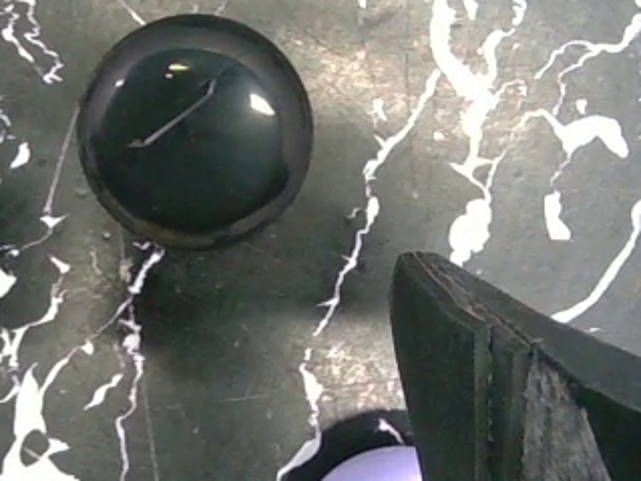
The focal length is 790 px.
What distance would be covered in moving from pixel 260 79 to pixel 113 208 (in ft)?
0.131

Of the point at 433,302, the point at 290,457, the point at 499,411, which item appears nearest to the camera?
the point at 499,411

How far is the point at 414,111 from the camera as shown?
0.180m

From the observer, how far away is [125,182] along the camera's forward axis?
0.506 feet

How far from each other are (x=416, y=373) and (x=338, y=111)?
0.065 metres

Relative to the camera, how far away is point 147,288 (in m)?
0.182

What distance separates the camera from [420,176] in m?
0.183

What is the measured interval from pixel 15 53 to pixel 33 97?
0.035 feet

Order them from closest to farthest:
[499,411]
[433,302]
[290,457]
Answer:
1. [499,411]
2. [433,302]
3. [290,457]

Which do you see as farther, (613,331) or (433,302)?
(613,331)

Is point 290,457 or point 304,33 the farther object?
point 290,457

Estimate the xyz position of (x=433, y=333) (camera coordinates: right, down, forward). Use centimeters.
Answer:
(1.7, 1.4, 12.9)

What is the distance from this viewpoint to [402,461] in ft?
0.607

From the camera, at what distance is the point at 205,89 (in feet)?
0.493

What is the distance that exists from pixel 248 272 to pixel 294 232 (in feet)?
0.047

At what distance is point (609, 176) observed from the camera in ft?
0.617

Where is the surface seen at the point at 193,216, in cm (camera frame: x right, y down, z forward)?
(-2.6, -0.5, 15.8)

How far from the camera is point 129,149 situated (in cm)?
15.2

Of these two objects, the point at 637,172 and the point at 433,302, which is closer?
the point at 433,302

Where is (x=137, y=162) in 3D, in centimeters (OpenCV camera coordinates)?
(-3.6, -1.5, 15.2)

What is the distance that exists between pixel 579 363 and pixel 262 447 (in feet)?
0.370

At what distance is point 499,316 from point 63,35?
0.367 feet

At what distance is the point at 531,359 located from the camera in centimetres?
9.8
